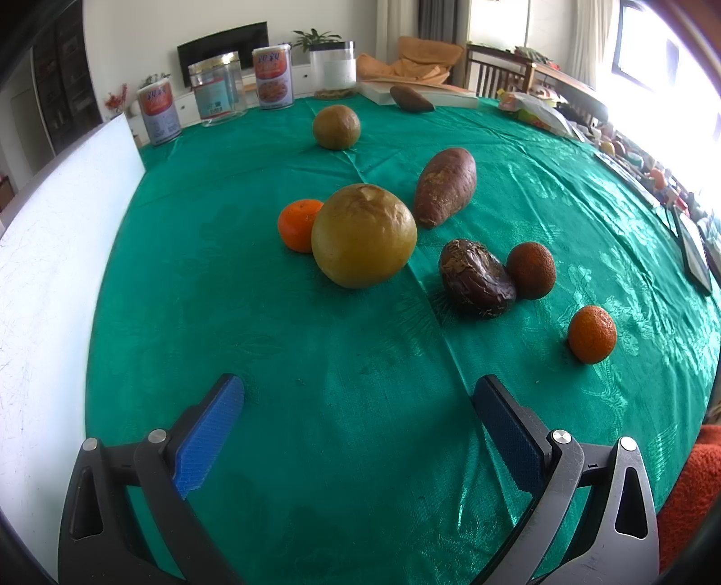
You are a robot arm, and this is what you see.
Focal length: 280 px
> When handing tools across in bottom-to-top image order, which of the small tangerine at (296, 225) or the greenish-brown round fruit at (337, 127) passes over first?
the small tangerine
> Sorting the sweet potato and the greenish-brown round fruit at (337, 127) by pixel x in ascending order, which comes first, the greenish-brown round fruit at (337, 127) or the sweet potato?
the greenish-brown round fruit
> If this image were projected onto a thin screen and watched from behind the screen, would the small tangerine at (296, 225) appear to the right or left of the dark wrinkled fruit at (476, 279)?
right
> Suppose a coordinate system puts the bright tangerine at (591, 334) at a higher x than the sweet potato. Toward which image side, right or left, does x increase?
right
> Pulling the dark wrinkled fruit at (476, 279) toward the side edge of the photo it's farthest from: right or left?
left
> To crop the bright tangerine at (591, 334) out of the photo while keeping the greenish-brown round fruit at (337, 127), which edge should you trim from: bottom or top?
bottom
